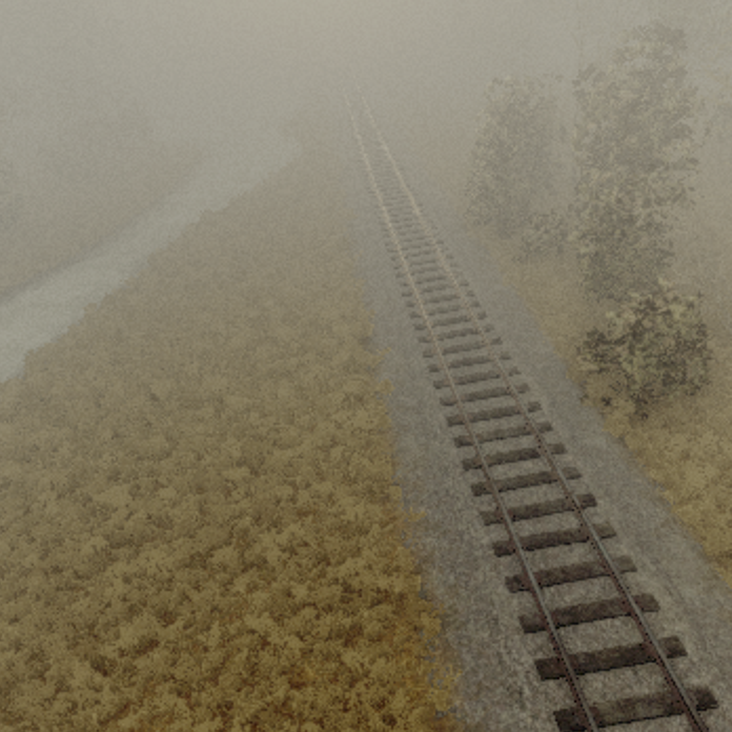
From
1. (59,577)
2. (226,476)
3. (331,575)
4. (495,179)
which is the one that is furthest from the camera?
(495,179)

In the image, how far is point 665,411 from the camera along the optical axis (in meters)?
17.4

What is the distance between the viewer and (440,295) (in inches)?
998

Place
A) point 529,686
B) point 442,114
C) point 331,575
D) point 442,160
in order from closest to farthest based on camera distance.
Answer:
point 529,686 → point 331,575 → point 442,160 → point 442,114

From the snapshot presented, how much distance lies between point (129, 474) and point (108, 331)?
11.0 metres

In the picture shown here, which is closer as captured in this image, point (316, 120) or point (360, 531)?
point (360, 531)

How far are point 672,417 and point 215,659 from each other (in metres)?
12.6

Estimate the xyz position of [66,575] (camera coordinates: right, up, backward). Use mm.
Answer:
(-7055, -4961, -15304)

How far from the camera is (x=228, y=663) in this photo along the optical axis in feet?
42.3

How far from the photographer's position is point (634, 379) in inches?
685

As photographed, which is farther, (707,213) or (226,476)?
(707,213)

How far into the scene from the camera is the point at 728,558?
523 inches

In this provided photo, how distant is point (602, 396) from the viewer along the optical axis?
1832 cm

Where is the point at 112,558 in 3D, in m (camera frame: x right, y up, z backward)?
(-6.22, -4.76, -16.01)

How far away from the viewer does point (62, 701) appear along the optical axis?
1230 cm

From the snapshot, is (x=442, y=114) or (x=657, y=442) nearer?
(x=657, y=442)

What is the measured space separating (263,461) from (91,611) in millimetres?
6106

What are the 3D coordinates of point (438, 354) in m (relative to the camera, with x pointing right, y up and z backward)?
(2.27, 0.26, -21.25)

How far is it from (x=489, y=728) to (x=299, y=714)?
3.47 meters
